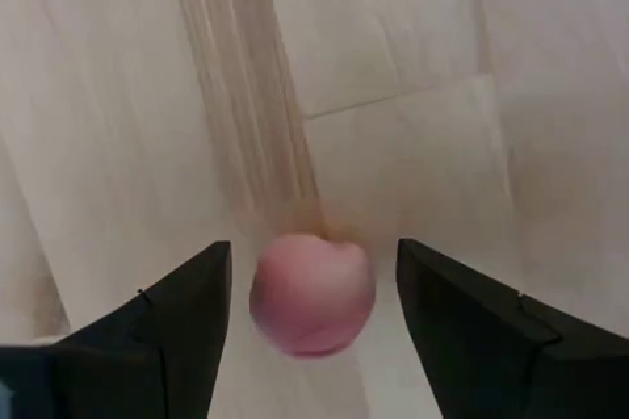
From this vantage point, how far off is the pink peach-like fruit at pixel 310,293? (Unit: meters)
roughly 0.095 m

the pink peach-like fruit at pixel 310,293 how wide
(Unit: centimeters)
roughly 2.9 cm

